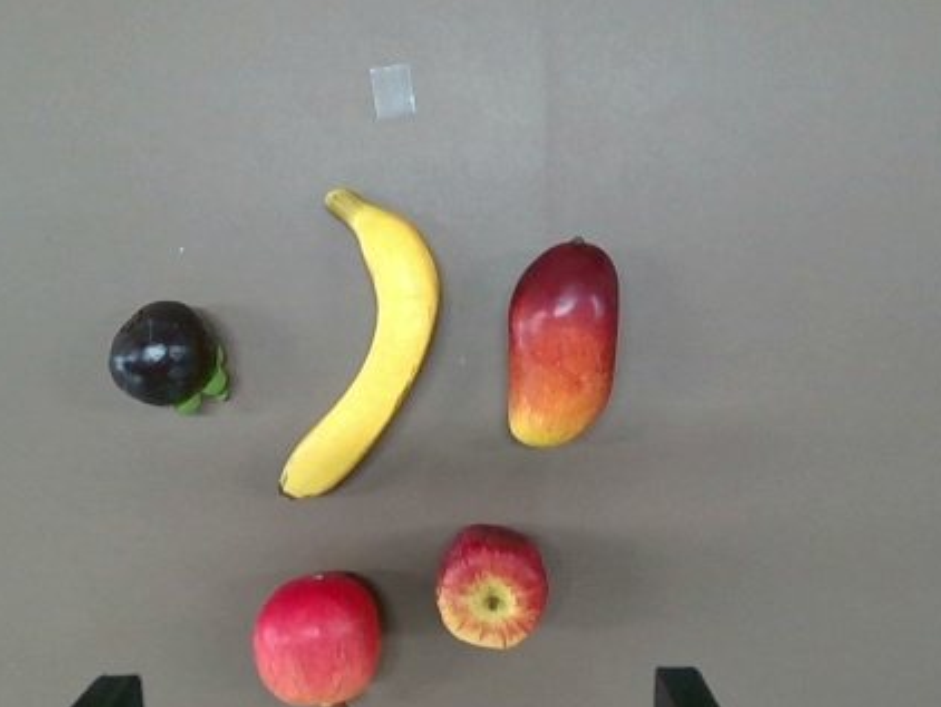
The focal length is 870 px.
To place the fruit @ (565, 311) at the banana, which direction across the image would it travel, left or right? Format: JSON
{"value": "left"}
Is the measured width of the fruit @ (565, 311) above 0.1 m? Format: JSON
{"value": false}
